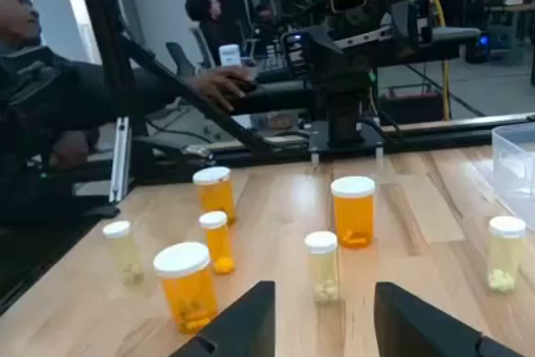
Q1. Stitching this image onto the right end of a panorama, would the white cap near column 182, row 259 sit nearer the stitch line than the far edge?
A1. yes

Q2. Suppose the robot wants the white cap near column 182, row 259 dead centre in its view. Should it rotate the camera left or right?
A2. left

